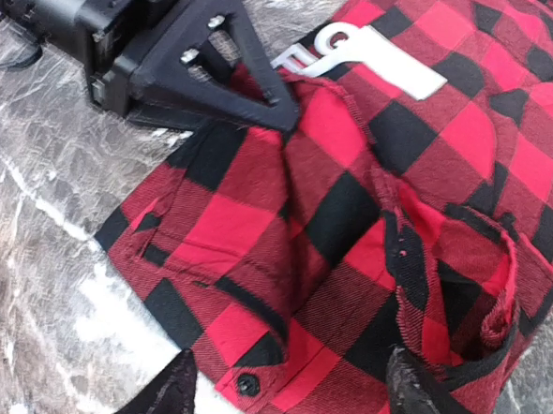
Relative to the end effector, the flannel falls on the right.
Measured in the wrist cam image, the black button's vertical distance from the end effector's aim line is 52 millimeters down.
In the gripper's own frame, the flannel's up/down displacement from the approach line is 13 millimeters up.
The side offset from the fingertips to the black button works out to 21 millimeters to the left.
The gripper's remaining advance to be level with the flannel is 71 millimeters.
